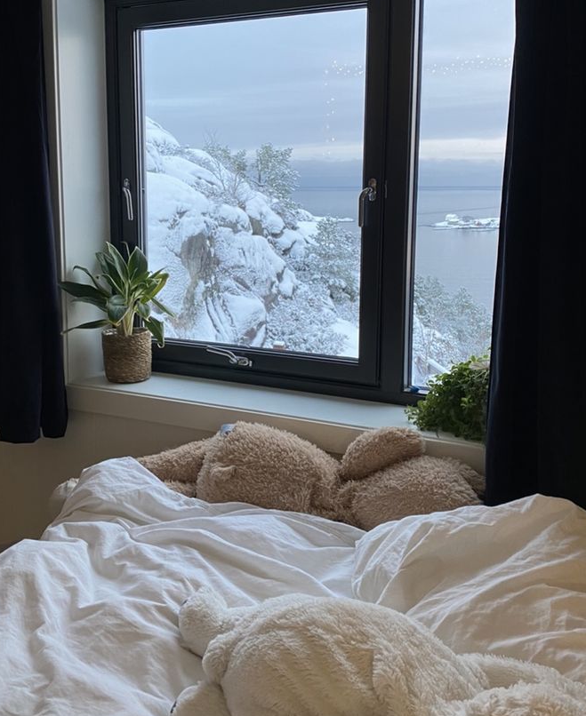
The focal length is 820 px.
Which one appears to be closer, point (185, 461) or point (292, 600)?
point (292, 600)

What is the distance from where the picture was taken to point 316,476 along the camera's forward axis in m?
1.93

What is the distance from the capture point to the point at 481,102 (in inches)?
80.8

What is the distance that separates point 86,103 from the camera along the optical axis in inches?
97.0

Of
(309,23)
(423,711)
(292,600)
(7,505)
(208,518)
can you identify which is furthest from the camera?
(7,505)

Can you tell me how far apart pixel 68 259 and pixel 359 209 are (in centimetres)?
89

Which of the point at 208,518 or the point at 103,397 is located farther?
the point at 103,397

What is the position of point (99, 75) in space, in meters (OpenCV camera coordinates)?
(-0.59, -0.86, 2.50)

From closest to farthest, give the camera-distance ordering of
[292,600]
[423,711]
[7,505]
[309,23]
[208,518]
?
[423,711] < [292,600] < [208,518] < [309,23] < [7,505]

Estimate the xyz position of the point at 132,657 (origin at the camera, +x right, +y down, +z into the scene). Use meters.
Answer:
(-0.27, 0.50, 1.37)

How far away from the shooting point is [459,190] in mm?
2112

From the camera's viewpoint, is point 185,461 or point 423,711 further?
point 185,461

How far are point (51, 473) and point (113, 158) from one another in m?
1.01

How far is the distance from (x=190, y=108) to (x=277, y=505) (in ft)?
4.08

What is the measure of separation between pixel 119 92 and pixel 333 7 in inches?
28.8

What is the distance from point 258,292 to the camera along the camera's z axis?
96.0 inches

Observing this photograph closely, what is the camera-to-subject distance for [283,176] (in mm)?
2351

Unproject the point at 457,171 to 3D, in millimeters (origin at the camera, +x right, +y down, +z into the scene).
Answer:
(420, -476, 2104)

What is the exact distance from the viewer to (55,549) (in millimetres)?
1657

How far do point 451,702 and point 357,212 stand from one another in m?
1.44

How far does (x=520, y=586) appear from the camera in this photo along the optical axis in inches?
53.9

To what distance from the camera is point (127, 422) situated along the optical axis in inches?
95.2

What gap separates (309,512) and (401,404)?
1.56ft
